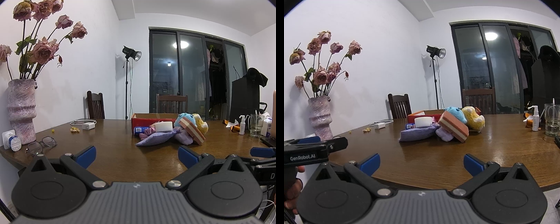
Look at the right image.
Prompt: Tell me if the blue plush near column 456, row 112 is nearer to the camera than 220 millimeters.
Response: No

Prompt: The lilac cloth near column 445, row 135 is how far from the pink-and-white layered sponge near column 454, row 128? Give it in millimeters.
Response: Approximately 37 millimeters

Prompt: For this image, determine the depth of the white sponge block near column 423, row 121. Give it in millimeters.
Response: Approximately 427 millimeters

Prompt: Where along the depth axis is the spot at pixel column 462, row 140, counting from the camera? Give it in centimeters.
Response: Approximately 37.6 centimeters

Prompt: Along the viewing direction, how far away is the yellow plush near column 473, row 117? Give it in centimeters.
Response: Approximately 43.5 centimeters

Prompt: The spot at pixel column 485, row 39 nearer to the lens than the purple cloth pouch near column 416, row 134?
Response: No

